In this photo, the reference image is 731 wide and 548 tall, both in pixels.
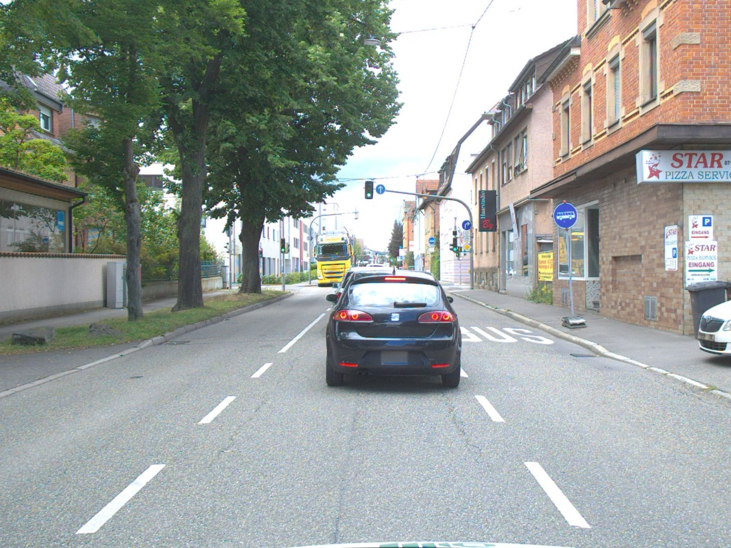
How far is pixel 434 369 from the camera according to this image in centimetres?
883

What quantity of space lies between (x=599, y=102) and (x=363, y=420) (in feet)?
51.5

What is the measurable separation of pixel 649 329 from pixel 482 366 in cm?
635

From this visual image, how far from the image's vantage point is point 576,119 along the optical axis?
74.7 ft

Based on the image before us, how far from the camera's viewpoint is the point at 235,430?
23.6 ft

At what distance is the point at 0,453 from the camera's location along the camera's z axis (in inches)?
265

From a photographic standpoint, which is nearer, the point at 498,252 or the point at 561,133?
the point at 561,133

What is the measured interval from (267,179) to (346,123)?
13.5 feet

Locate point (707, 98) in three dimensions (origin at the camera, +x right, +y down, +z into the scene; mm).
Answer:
(6970, -3401, 14722)

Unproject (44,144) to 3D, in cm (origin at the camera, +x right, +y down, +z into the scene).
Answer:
(-1357, -523, 3183)

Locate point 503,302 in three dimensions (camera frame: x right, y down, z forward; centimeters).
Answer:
(545, 109, 2898)

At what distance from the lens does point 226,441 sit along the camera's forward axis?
672cm

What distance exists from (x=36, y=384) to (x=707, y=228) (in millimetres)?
12535

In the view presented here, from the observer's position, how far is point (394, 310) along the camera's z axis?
8.91 meters

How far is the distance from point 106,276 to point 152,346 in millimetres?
12379

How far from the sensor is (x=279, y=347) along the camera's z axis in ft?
47.9

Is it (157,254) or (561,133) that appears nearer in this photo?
(561,133)

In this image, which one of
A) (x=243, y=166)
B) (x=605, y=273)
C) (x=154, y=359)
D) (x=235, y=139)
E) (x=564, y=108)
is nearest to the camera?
(x=154, y=359)

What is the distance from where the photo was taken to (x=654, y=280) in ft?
53.9

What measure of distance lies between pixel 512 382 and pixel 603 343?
5.07 m

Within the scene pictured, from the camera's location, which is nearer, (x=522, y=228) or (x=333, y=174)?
(x=522, y=228)

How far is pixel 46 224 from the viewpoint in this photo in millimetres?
29125

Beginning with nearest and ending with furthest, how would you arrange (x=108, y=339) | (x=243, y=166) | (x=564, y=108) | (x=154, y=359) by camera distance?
(x=154, y=359), (x=108, y=339), (x=564, y=108), (x=243, y=166)
